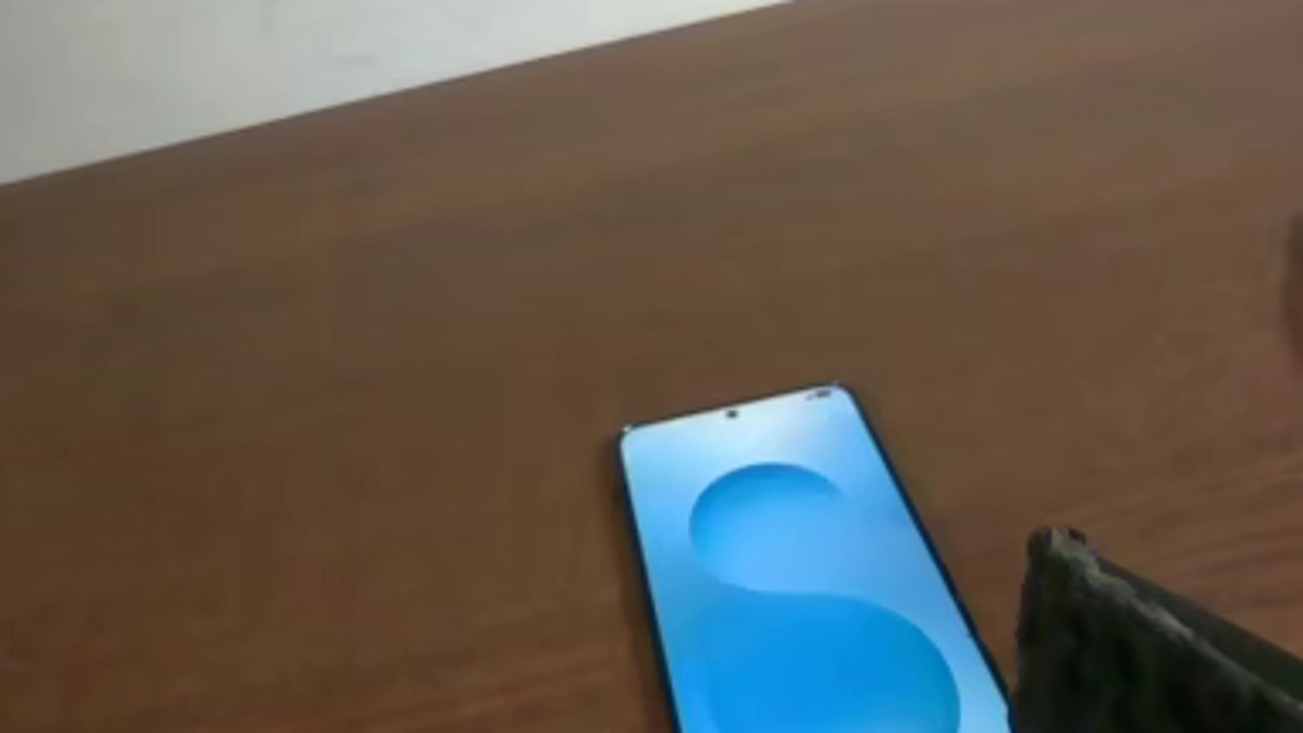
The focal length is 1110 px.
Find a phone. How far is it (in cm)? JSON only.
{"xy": [836, 697], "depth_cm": 25.5}
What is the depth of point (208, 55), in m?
0.612
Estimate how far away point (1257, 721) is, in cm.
6.8
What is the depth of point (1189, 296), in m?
0.354
